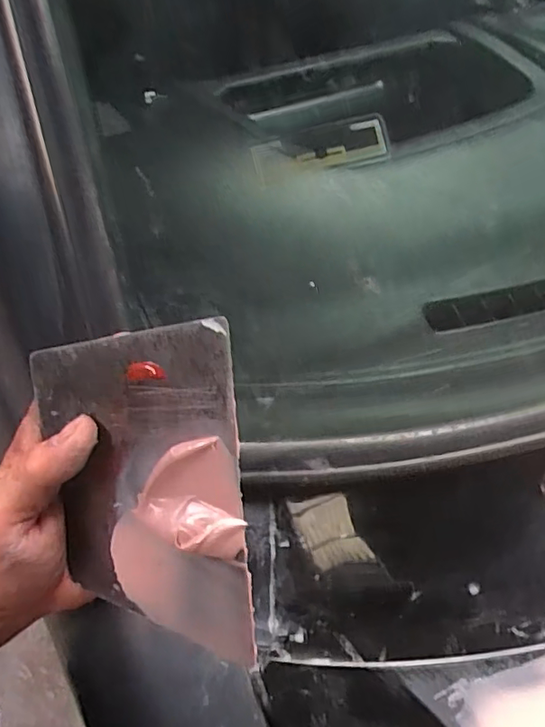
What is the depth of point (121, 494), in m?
0.227
